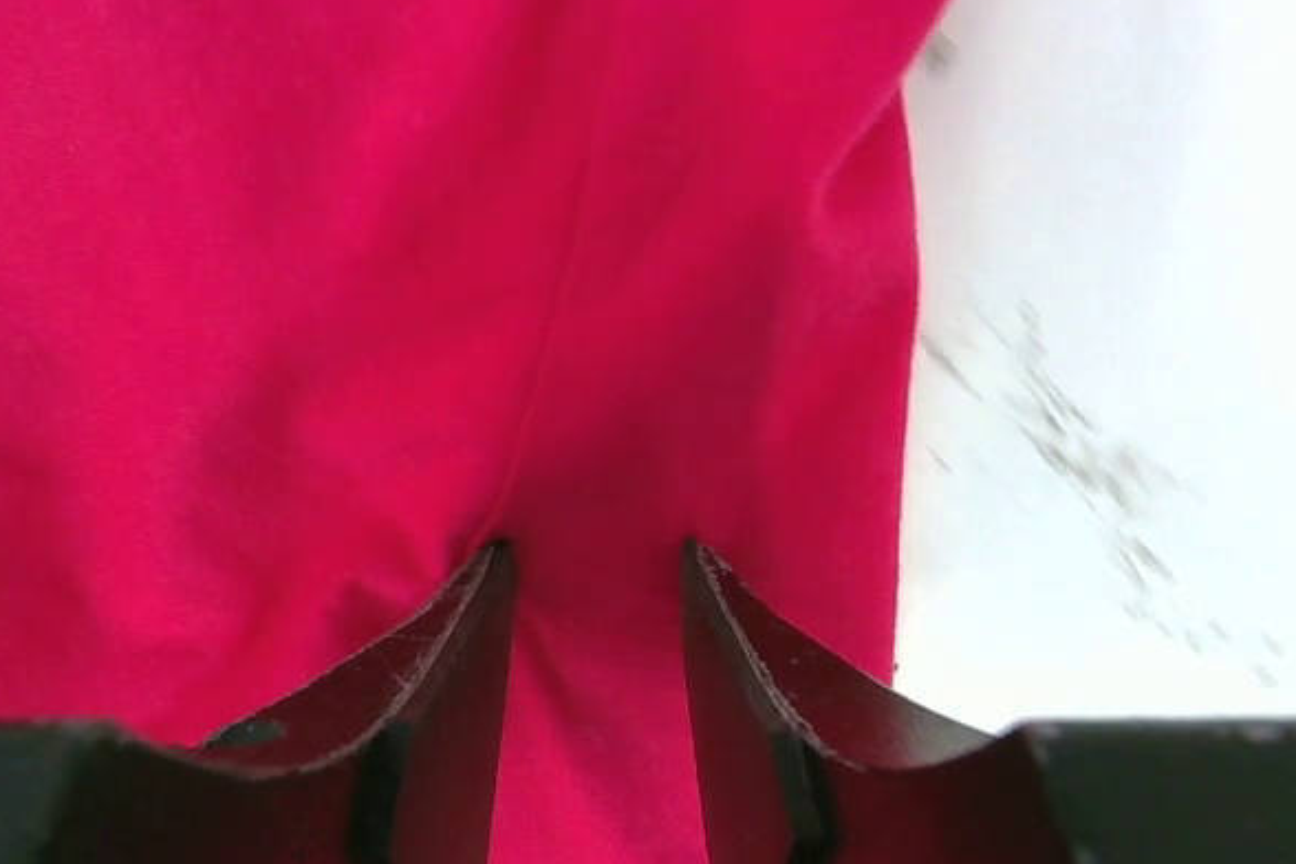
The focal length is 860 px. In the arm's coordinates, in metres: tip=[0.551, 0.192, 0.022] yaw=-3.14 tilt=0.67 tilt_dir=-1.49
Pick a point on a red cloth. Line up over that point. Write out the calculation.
Red cloth: pixel (351, 243)
Going straight down, the gripper lands at: (592, 563)
Error right in the picture ≈ -0.038 m
Error up in the picture ≈ 0.054 m
Picture right, in the arm's axes = (cos(yaw), sin(yaw)) = (cos(-3.14), sin(-3.14)) = (-1.000, -0.002)
Picture up, in the arm's axes = (-sin(yaw), cos(yaw)) = (0.002, -1.000)
Move = error right × picture right + error up × picture up = -0.038 × (-1.000, -0.002) + 0.054 × (0.002, -1.000) = (0.038, -0.054) m
Goal = tip + move = (0.551, 0.192) + (0.038, -0.054) = (0.589, 0.138) m
Distance to move = √(0.038² + (-0.054)²) = 0.066 m
Lined up to begin with (within 0.02 m)? 0.066 ≥ 0.02, so no
